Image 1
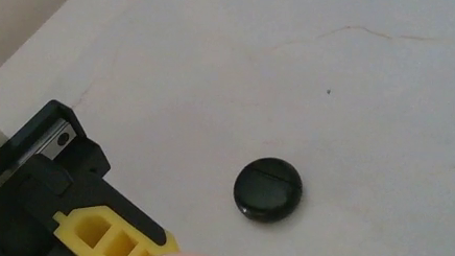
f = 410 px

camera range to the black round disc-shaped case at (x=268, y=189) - 0.29 m
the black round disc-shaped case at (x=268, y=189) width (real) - 0.05 m
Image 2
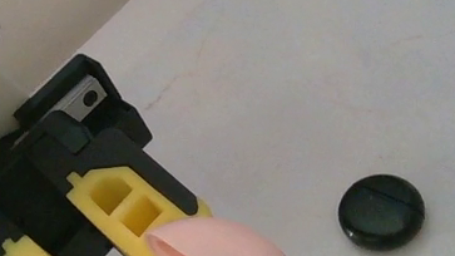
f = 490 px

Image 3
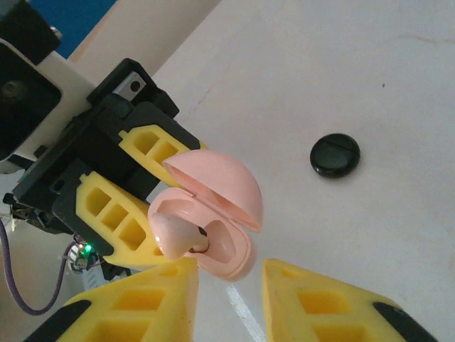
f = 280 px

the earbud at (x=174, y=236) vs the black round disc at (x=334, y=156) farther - The black round disc
